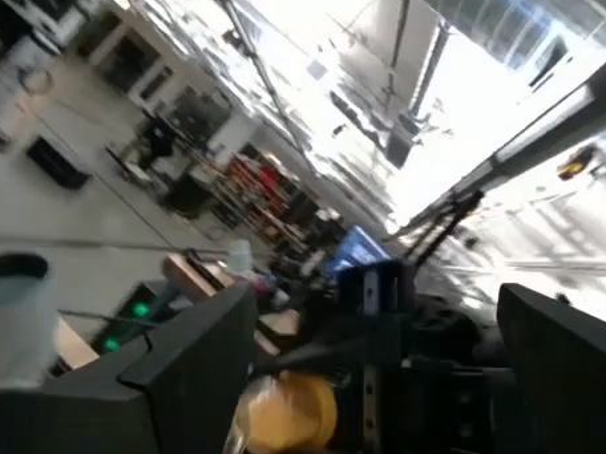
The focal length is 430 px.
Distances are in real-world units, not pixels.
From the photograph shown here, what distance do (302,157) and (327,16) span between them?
183.4 cm

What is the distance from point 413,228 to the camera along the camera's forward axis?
5234 millimetres

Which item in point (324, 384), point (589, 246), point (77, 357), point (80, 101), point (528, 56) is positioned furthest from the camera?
point (80, 101)

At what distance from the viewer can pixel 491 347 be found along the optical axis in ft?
0.968

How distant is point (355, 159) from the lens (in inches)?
220.64

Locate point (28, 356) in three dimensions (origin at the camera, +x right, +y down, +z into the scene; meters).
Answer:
(-0.353, 0.168, 0.577)

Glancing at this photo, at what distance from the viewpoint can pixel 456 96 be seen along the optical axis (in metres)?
3.636

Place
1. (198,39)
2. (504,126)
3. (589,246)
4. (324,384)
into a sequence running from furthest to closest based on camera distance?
1. (198,39)
2. (589,246)
3. (504,126)
4. (324,384)

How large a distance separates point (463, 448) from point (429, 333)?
11.3cm

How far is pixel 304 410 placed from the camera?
8.40 inches

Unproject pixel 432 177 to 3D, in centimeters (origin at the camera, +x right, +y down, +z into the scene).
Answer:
(143.8, -55.0, 467.9)

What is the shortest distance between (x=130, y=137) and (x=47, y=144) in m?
1.444

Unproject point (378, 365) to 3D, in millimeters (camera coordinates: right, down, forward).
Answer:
(43, 79, 241)

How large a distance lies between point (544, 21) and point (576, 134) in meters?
0.837

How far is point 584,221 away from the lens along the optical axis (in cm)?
355.6

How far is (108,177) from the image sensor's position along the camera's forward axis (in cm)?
482.3

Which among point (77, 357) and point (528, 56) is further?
point (528, 56)

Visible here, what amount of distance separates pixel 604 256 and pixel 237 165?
13.678 feet

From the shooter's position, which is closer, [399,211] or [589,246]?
[589,246]

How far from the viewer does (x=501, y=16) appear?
247.7 cm

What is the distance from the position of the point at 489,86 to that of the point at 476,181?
758mm

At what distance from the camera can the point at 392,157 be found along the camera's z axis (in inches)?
207.90
